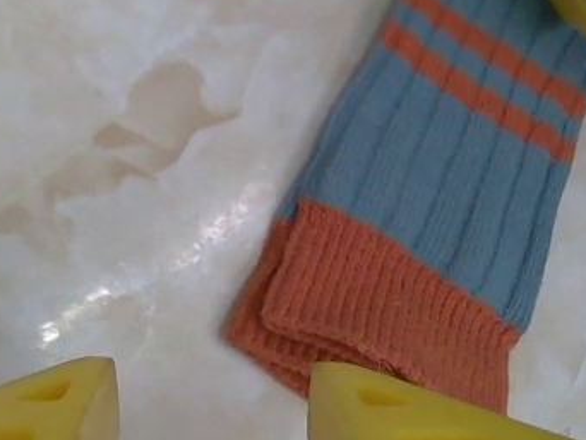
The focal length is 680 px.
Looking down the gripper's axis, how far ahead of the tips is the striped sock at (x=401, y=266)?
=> Roughly 9 cm.
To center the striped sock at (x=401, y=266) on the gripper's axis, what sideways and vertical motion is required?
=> 5 cm right, then 5 cm down.
